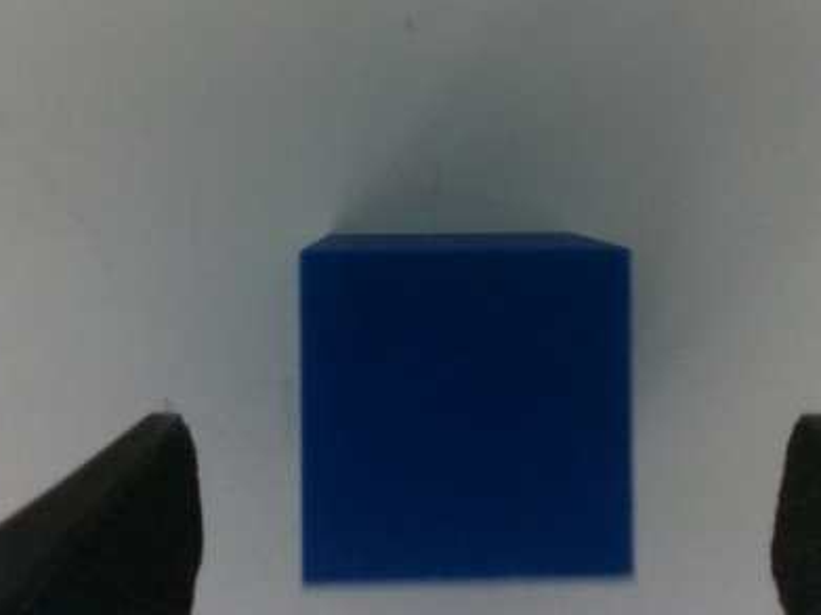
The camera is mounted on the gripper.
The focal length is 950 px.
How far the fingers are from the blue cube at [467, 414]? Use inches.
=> 0.7
